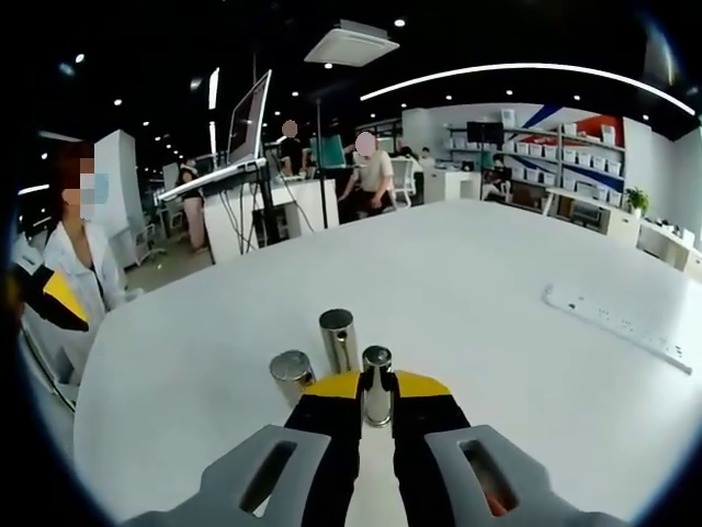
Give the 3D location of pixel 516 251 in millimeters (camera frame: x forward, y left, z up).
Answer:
(360, -273, 31)

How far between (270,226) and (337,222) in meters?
1.504

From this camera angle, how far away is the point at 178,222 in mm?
3232

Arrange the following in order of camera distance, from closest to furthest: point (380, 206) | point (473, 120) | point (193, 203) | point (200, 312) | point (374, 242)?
point (200, 312) → point (374, 242) → point (380, 206) → point (193, 203) → point (473, 120)

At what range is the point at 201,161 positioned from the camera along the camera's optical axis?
3.598 metres

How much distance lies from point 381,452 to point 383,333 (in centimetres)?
11.4

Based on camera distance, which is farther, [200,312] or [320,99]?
[320,99]

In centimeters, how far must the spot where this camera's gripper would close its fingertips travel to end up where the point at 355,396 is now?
4.7

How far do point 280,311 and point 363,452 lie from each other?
17.8cm

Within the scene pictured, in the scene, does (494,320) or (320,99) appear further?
(320,99)

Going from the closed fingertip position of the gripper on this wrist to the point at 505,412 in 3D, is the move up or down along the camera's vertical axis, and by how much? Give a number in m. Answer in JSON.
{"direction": "down", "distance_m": 0.037}

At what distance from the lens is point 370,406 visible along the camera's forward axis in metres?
0.117

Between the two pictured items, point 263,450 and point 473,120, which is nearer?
point 263,450

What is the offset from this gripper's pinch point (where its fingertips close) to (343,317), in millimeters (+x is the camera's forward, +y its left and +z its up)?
(3, 16, 34)

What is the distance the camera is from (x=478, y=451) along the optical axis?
0.043 meters

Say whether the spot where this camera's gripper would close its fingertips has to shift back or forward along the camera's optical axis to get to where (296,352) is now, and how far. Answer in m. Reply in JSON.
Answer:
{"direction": "back", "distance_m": 0.022}

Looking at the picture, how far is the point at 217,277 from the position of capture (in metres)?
0.331

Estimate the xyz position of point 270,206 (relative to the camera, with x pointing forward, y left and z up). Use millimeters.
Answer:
(694, 310, 201)

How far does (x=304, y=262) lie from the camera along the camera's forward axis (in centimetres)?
36.2

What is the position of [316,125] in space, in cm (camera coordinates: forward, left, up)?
(157.4, 39.3, 113.9)

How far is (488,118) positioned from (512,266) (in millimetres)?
5747

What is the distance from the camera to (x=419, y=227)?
1.652 feet

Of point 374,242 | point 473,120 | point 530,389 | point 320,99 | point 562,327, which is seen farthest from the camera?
point 473,120

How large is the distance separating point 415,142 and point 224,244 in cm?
527.1

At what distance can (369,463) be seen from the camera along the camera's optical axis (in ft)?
0.327

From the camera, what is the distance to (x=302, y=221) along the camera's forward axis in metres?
1.997

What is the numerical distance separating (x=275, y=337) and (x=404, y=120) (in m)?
6.254
